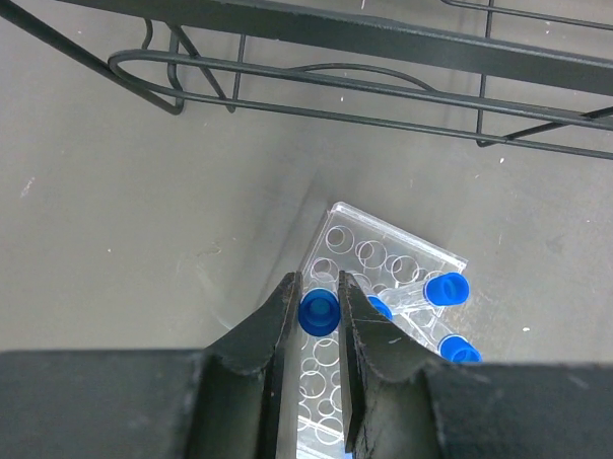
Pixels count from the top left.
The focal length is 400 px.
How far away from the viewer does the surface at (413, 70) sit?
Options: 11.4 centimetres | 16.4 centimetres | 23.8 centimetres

23.8 centimetres

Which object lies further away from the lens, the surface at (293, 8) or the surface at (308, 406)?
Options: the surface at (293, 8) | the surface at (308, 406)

the surface at (308, 406)

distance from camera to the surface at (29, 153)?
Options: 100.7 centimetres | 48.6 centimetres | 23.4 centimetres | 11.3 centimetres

23.4 centimetres

